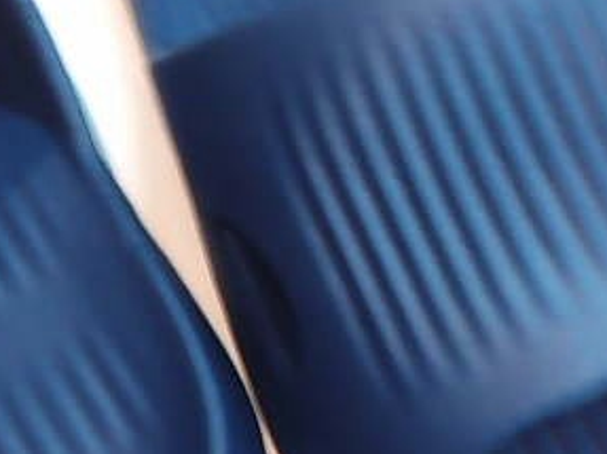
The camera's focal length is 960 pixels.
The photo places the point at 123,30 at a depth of 10.8 inches.
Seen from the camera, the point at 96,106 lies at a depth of 10.3 inches.
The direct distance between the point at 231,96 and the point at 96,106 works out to 3.4 inches.
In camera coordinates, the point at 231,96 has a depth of 7.3 inches.
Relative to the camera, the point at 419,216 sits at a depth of 6.7 inches.
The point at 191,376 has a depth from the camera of 7.5 inches.
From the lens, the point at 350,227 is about 6.8 inches away.
